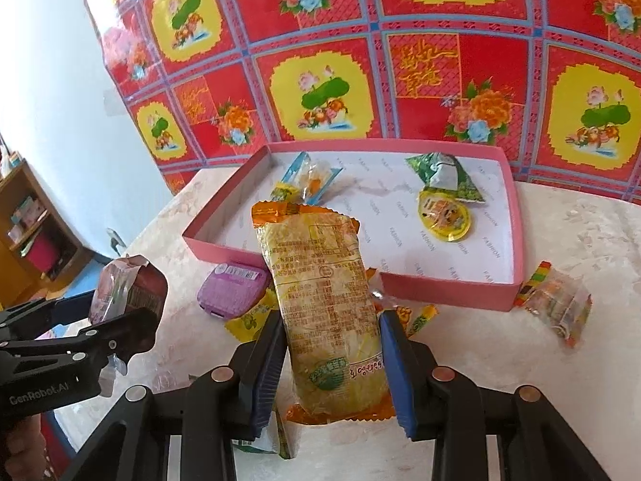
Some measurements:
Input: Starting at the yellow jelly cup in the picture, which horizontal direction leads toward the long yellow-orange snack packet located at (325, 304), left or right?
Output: left
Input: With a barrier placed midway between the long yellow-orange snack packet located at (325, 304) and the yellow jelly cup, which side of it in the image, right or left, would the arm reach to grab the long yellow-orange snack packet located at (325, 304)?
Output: left
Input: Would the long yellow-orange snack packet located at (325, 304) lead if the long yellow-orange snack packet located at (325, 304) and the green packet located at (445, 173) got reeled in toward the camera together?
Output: yes
